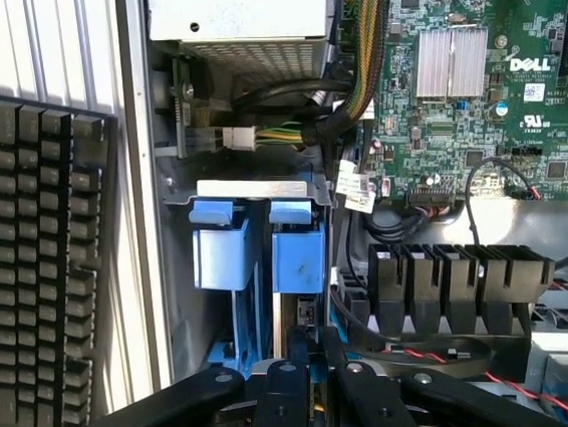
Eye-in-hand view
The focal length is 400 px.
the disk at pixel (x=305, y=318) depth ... 6.9 in
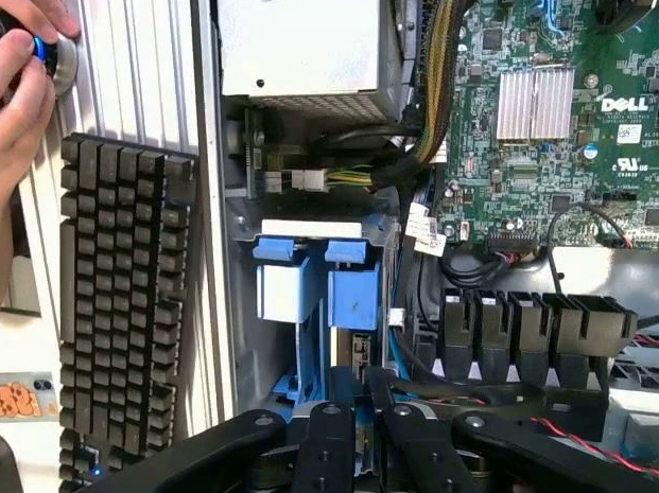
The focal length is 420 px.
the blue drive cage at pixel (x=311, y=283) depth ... 7.9 in
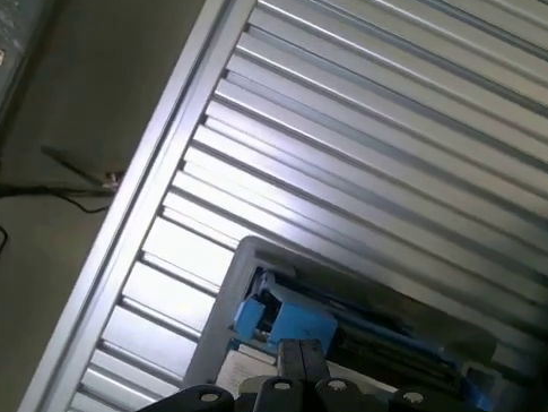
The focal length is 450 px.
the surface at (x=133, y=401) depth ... 13.8 in
